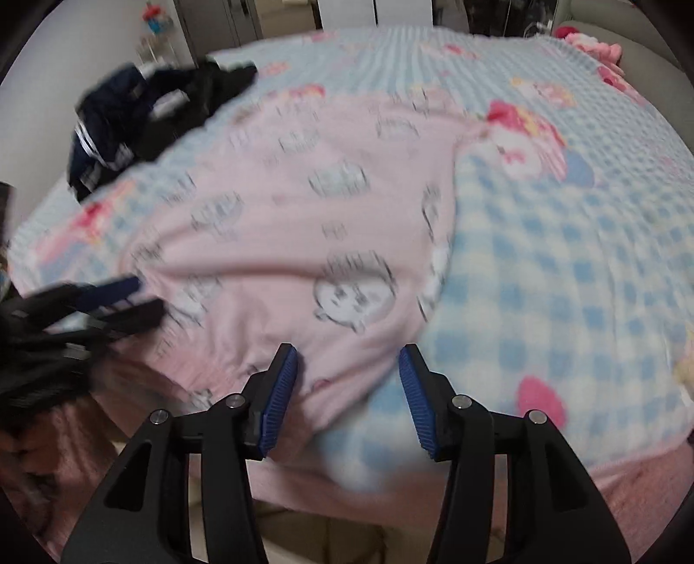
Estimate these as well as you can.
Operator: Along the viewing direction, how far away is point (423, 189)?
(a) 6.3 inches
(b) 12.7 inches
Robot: a
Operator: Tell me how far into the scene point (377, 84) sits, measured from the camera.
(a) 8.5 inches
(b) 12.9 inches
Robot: b
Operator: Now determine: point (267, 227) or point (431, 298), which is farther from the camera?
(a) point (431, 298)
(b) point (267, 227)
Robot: b
